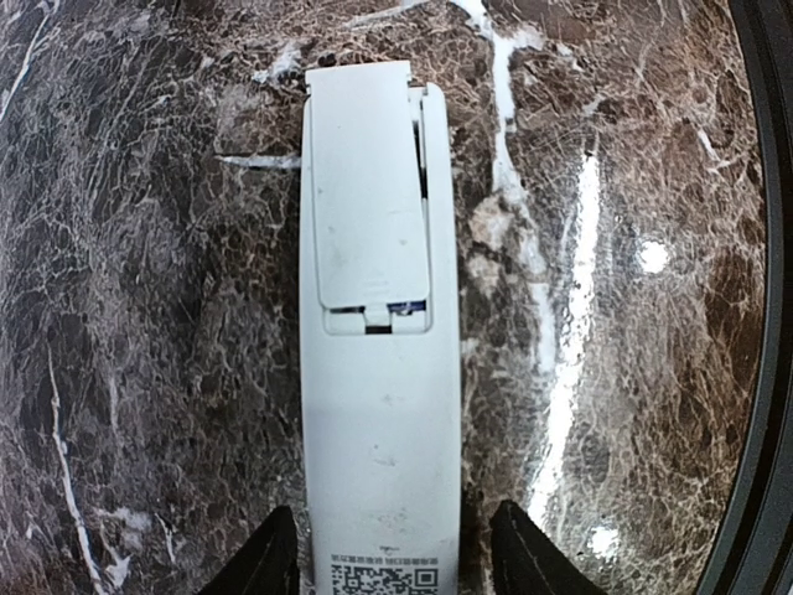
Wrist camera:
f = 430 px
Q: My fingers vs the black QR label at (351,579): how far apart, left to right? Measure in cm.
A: Left: 1.1cm.
